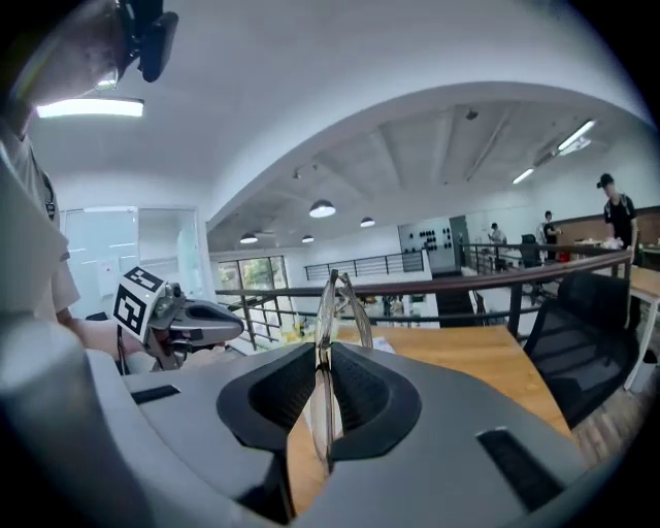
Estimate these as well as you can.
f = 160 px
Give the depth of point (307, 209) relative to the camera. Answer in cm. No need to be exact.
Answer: I'd say 602 cm.
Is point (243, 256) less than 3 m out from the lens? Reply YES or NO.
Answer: NO
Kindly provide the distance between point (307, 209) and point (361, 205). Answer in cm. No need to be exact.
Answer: 231 cm or so.
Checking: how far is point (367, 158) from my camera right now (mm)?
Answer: About 3612 mm.
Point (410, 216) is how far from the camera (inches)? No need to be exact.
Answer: Looks like 224 in.
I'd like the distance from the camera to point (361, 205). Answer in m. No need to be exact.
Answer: Somewhere near 6.40 m.
